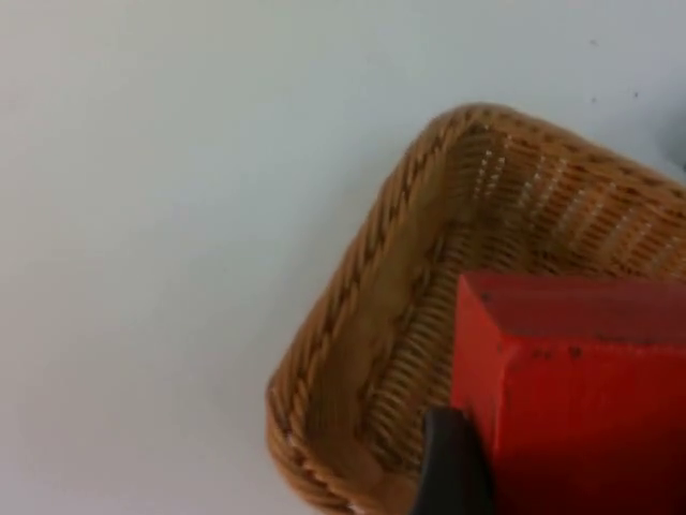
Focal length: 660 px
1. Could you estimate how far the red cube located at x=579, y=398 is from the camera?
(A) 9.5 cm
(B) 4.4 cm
(A)
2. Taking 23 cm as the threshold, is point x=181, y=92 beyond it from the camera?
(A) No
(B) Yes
(B)
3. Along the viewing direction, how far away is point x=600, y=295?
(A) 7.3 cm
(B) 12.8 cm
(B)
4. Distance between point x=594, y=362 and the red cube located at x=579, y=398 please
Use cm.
0.6 cm
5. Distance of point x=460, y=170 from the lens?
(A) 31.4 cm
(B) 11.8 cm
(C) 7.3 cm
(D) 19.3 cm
(A)
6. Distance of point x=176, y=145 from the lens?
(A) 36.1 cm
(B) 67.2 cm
(A)
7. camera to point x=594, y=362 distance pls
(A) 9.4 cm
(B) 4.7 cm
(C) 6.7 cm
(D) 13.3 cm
(A)
